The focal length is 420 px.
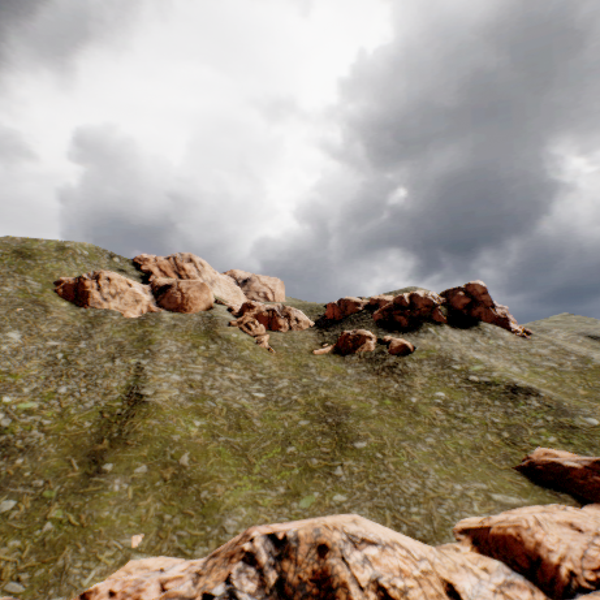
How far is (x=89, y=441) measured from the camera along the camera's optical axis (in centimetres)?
3683

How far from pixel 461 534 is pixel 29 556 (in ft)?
86.9

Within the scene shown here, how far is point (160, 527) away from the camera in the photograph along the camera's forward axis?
1093 inches

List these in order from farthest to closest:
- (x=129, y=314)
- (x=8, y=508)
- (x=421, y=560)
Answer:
(x=129, y=314) → (x=8, y=508) → (x=421, y=560)

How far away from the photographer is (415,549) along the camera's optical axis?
2026cm

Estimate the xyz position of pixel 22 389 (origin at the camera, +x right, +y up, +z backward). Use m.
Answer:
(-28.74, -9.53, -44.44)

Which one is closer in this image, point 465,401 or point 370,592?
point 370,592

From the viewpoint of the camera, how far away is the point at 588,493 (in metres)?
30.0

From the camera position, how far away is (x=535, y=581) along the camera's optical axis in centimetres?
2137

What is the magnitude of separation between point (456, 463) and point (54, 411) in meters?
37.8

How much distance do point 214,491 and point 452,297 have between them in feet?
176

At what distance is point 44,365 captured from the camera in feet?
163

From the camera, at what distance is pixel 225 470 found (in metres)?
33.6

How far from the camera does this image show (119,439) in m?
36.8

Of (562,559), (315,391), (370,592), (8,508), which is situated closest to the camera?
(370,592)

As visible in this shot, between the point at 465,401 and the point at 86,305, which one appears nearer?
the point at 465,401

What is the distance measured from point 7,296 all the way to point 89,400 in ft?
106

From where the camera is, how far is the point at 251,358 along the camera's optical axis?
2229 inches

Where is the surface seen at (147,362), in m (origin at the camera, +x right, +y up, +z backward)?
(-18.47, -7.84, -51.53)

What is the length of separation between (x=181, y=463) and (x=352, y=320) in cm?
4205

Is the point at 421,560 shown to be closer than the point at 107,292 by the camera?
Yes

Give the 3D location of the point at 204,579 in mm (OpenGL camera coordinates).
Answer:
(-4182, -12492, -18389)

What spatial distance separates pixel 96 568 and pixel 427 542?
65.5 ft
